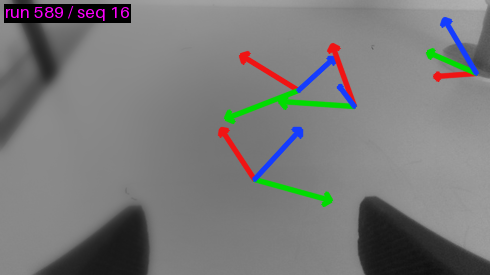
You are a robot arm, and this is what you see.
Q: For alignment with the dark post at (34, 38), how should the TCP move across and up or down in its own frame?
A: It needs 234 millimetres left and 31 millimetres up.
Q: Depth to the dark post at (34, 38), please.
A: Somewhere near 382 millimetres.
